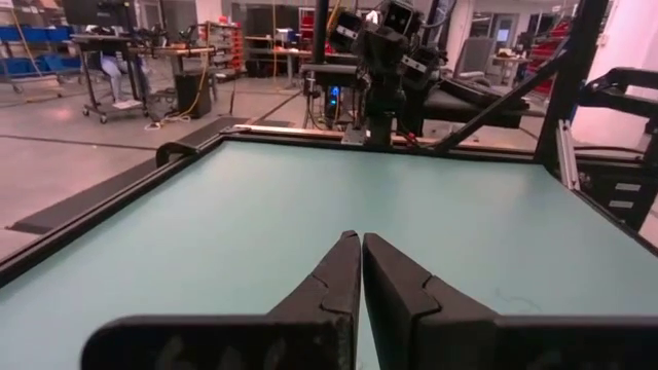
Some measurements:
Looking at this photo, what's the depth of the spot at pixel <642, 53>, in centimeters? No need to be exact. 267 centimeters
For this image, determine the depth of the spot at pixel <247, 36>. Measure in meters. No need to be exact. 4.70 meters
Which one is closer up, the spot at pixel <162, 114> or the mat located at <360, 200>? The mat located at <360, 200>
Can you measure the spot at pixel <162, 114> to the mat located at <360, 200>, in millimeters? 3525 millimeters
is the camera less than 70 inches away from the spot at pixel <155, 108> No
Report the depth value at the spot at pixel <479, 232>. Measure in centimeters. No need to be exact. 47 centimeters
